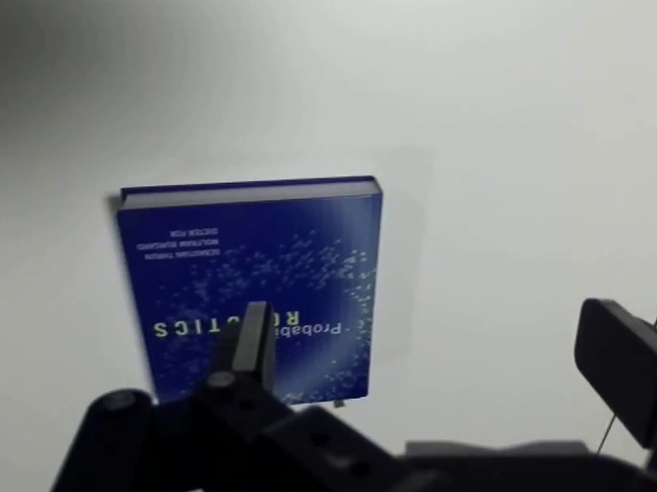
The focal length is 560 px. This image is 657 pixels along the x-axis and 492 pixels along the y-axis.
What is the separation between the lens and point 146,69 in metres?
0.399

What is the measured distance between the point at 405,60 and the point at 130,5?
20.0 centimetres

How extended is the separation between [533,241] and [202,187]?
316mm

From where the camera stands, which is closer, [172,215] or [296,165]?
[172,215]

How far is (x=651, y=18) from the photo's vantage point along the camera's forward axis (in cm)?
44.2

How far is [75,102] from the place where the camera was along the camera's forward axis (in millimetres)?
403

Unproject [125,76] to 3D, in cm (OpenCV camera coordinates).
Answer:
(-14.6, -12.2, 39.9)

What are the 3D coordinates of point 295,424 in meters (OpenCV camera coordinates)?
(-0.005, 0.030, 0.092)

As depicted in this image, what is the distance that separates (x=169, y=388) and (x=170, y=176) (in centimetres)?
20.5

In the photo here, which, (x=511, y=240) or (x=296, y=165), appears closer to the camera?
(x=296, y=165)

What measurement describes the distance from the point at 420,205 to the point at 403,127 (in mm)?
77

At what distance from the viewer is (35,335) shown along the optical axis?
1.652 ft

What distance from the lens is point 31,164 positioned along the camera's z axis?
1.385 feet

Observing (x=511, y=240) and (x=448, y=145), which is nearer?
(x=448, y=145)

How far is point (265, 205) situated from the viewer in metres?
0.433

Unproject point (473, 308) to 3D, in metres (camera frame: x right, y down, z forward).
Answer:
(0.149, 0.065, 0.575)

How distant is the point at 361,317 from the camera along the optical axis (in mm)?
511

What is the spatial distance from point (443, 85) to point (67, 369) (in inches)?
16.97

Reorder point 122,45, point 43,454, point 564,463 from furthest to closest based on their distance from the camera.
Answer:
point 43,454 > point 122,45 > point 564,463

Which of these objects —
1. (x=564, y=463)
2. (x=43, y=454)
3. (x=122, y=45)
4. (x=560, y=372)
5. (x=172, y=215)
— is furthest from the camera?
(x=560, y=372)

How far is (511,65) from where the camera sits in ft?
1.454

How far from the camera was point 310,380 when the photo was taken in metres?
0.544

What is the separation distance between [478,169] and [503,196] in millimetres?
41
